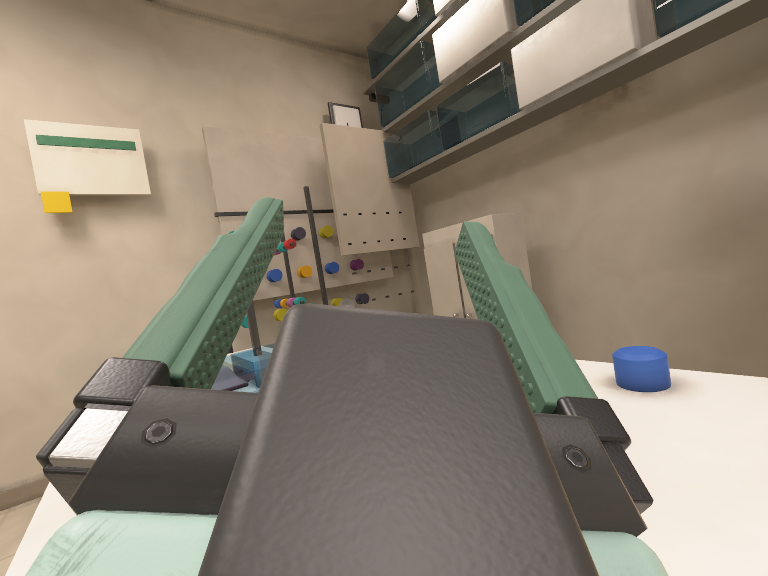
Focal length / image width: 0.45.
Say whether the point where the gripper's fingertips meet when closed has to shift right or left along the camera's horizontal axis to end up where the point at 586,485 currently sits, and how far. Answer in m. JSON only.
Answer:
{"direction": "right", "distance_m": 0.037}

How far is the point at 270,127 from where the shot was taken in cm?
319.0

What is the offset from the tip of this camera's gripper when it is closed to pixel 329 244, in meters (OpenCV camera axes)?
(-0.486, -0.364, 3.079)

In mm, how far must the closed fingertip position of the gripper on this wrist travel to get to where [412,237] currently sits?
3316

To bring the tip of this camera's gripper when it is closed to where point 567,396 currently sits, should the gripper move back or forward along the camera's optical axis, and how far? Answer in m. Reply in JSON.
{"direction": "back", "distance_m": 0.083}

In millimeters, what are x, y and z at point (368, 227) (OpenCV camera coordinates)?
(-136, -530, 3152)

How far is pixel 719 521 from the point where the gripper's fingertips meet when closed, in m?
0.357

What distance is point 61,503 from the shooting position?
1.571ft

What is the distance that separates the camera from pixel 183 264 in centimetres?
272.4

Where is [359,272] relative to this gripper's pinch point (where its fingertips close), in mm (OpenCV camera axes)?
(-227, -119, 3243)

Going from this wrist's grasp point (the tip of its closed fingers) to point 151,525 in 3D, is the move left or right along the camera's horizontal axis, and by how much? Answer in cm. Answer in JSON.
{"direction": "left", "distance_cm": 2.4}

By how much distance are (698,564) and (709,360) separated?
242.2 centimetres

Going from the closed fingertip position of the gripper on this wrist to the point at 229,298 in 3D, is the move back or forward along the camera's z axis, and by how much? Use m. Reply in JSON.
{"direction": "back", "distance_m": 0.065}

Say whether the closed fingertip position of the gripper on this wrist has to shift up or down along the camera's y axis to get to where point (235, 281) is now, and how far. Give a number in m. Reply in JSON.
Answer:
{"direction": "down", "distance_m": 0.026}

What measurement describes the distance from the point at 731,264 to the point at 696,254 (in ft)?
0.507

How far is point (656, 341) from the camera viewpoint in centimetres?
222.5

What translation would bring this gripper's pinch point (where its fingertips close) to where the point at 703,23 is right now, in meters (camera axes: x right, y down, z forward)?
(1.361, -1.094, 1.362)

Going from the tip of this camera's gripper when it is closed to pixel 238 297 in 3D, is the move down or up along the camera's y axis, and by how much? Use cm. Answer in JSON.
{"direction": "down", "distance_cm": 3.1}

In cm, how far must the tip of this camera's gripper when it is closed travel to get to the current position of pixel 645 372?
54.7

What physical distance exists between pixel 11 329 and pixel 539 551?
3.120m
